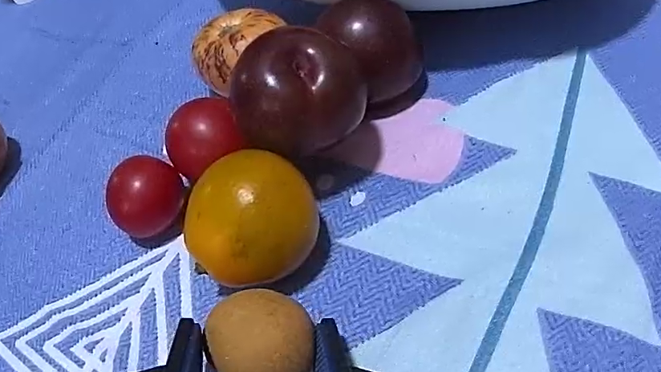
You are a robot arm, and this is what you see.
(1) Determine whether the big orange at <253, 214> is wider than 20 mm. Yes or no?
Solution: Yes
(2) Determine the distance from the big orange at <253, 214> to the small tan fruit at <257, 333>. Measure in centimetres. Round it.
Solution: ~3 cm
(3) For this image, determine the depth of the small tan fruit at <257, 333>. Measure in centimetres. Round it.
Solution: It's 11 cm away.
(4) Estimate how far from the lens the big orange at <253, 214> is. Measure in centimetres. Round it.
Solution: Approximately 12 cm.
